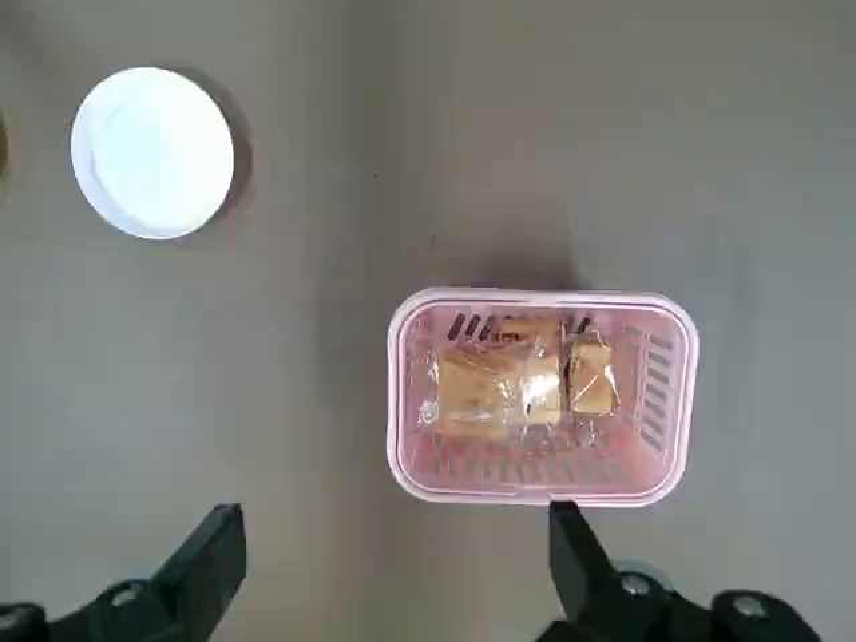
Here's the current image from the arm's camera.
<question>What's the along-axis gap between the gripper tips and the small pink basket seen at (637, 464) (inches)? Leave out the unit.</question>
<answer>13.0</answer>
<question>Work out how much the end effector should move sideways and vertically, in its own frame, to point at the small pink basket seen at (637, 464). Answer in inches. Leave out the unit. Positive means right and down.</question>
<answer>(+8.1, +4.7)</answer>
